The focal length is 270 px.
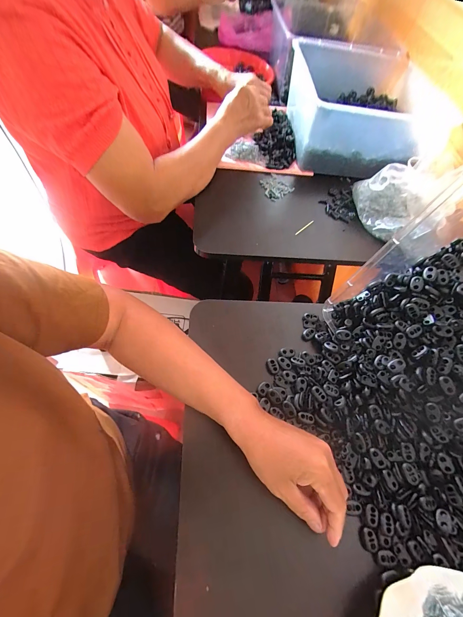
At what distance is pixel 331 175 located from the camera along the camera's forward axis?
2.019 ft

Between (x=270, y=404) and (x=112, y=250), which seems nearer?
(x=270, y=404)

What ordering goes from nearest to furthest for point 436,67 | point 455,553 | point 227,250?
point 455,553, point 227,250, point 436,67

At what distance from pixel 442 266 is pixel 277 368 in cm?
25.1

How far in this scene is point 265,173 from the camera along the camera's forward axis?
0.593 metres

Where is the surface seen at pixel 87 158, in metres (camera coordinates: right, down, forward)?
(-0.232, -0.242, 0.431)

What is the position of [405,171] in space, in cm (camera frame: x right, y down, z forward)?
(33.8, -26.7, 51.8)

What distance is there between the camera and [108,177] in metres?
0.441

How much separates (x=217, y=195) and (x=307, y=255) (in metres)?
0.224

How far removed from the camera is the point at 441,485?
0.300m

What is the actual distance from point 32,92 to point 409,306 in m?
0.595

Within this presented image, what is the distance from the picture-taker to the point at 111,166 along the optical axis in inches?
16.76

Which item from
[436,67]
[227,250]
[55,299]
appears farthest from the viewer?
[436,67]

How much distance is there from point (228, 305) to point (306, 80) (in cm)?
63.0

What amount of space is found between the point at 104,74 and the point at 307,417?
0.586 meters

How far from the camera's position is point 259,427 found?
0.283 meters

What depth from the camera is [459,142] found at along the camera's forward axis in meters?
0.492

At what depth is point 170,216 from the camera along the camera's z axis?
651 millimetres

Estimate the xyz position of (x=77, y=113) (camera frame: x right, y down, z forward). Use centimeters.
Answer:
(-22.6, -28.7, 39.2)

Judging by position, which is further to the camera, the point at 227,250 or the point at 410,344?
the point at 227,250

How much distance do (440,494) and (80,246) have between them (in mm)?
836

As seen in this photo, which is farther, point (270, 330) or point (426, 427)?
point (270, 330)

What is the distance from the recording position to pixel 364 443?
319 mm
